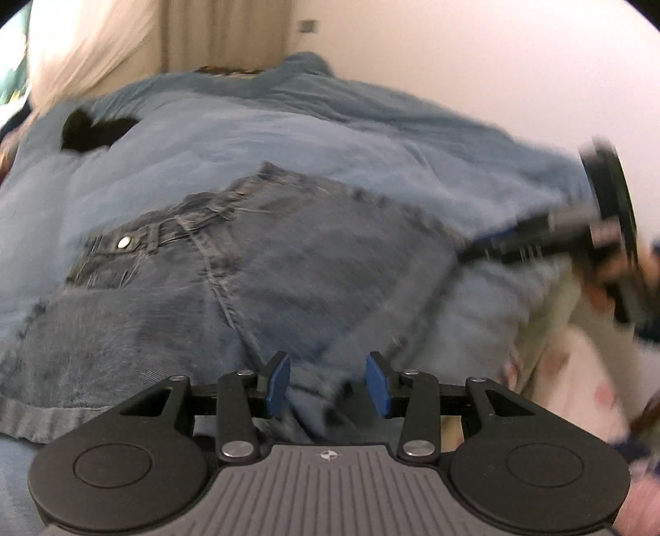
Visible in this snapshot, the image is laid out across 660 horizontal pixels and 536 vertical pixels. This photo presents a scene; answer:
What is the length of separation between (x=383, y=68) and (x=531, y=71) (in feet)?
2.327

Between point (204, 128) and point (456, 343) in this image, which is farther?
point (204, 128)

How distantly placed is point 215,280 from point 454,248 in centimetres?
25.2

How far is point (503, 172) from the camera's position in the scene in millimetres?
595

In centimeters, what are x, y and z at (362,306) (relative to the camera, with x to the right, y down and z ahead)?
(2.5, 1.4, 26.2)

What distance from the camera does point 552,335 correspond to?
393 millimetres

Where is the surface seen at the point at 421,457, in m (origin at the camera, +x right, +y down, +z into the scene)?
(0.020, 0.037, 0.060)

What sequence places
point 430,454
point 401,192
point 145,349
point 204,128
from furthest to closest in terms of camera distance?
point 204,128 > point 401,192 > point 145,349 > point 430,454

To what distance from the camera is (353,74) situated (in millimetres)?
1306

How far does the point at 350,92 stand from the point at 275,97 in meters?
0.427

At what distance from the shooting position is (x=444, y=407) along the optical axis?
9.3 cm

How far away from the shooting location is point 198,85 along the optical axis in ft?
3.856

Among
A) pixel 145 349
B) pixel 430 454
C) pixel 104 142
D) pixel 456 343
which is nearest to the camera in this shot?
pixel 430 454

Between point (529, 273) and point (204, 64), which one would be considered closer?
point (529, 273)

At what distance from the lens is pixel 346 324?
25.0 centimetres

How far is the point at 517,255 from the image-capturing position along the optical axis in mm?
255

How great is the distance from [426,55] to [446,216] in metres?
1.096

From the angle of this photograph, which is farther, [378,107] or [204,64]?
[204,64]

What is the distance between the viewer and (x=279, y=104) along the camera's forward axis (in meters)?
1.190

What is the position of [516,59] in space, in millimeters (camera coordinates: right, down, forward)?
(642, -810, 702)

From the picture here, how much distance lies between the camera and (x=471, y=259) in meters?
0.301

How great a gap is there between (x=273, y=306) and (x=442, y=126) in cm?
93.4

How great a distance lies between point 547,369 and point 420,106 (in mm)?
972
